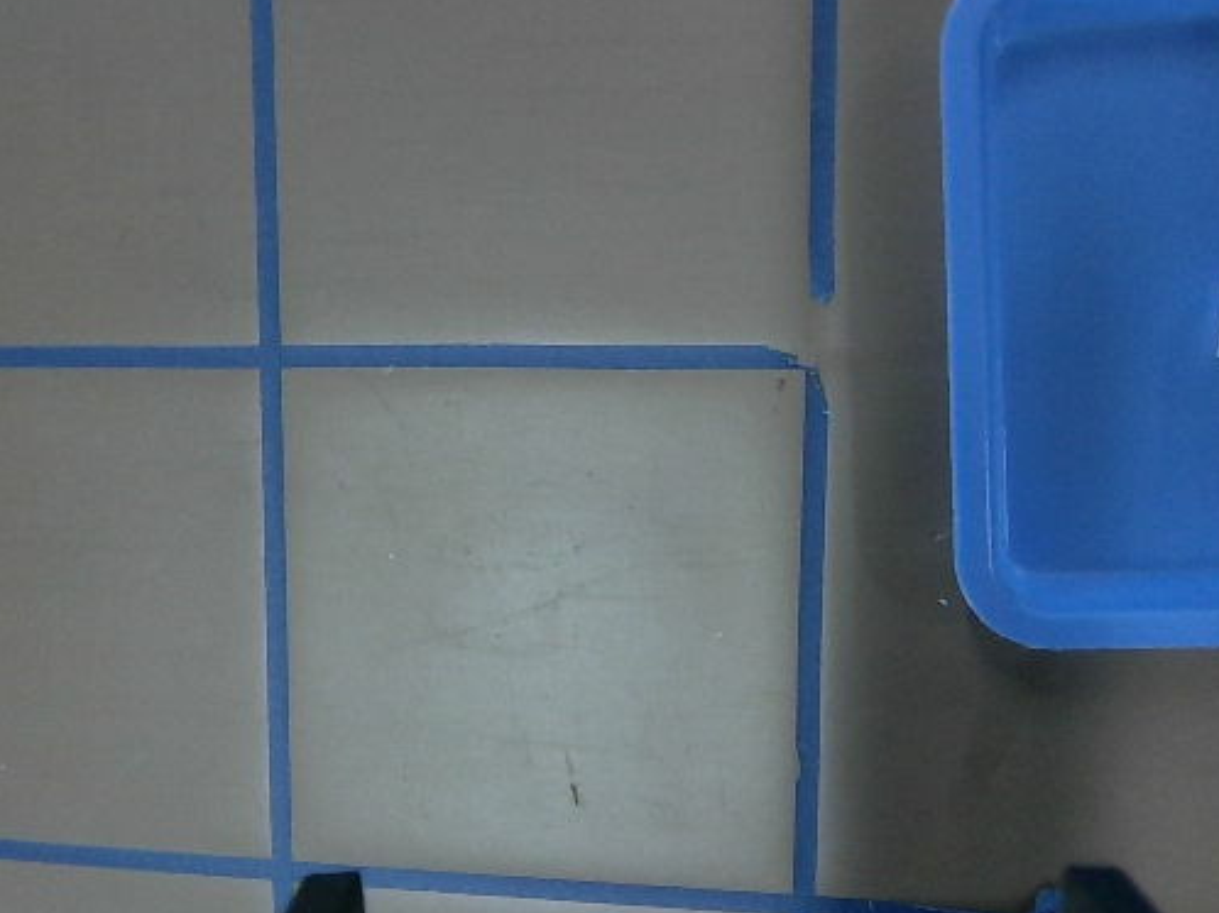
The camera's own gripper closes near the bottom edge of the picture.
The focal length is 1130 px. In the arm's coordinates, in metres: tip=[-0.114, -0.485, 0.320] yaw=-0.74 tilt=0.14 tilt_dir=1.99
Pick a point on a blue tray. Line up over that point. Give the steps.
Blue tray: pixel (1176, 104)
Going straight down, the gripper lands at: (763, 563)
Error right in the picture ≈ 0.163 m
Error up in the picture ≈ 0.182 m
Picture right, in the arm's axes = (cos(yaw), sin(yaw)) = (cos(-0.74), sin(-0.74)) = (0.738, -0.674)
Picture up, in the arm's axes = (-sin(yaw), cos(yaw)) = (0.674, 0.738)
Move = error right × picture right + error up × picture up = 0.163 × (0.738, -0.674) + 0.182 × (0.674, 0.738) = (0.243, 0.024) m
Target = tip + move = (-0.114, -0.485) + (0.243, 0.024) = (0.129, -0.461) m
Length of the move = √(0.243² + 0.024²) = 0.244 m
Already lined up (within 0.02 m)? 0.244 ≥ 0.02, so no
